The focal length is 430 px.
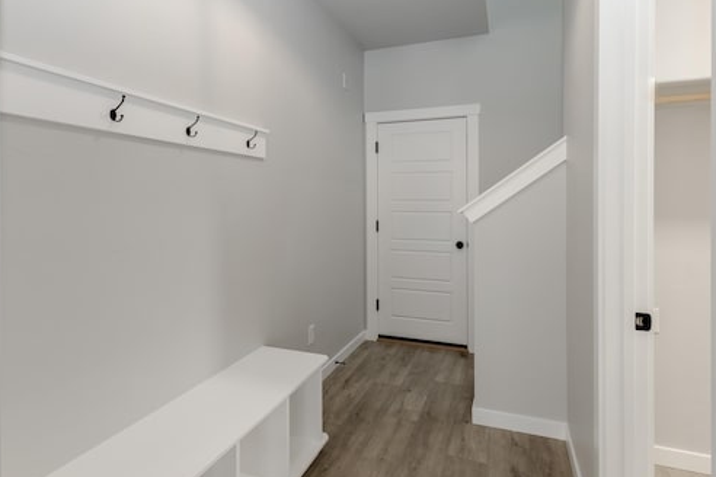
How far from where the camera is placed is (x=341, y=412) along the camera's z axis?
2605 mm

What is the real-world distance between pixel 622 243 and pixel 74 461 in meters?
1.86

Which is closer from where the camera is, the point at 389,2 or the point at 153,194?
the point at 153,194

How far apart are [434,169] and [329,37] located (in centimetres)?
139

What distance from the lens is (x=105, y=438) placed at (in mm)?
1393

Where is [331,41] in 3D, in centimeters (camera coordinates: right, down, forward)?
(-21, -147, 314)

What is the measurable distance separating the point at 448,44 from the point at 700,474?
10.5 ft

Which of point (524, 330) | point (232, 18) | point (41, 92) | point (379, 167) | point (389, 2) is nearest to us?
point (41, 92)

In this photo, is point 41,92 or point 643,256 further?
point 643,256

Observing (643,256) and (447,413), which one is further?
(447,413)

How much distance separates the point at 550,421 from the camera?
2.42 meters

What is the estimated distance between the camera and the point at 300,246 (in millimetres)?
2711

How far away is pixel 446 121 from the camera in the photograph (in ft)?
12.1

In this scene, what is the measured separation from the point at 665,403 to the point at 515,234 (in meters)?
1.02

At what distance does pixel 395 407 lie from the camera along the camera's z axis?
8.78 feet

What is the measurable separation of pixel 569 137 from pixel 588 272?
894 mm

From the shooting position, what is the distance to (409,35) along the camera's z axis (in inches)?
137

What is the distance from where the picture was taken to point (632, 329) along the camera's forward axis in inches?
56.9

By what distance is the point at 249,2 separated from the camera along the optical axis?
6.92 feet

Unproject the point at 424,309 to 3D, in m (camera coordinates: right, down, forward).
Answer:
(0.57, 0.62, 3.86)

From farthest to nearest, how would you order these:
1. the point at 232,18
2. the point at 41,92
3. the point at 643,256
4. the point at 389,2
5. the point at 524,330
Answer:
the point at 389,2, the point at 524,330, the point at 232,18, the point at 643,256, the point at 41,92

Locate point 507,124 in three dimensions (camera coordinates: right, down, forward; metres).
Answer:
(1.20, -0.94, 3.54)

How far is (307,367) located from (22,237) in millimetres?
1299
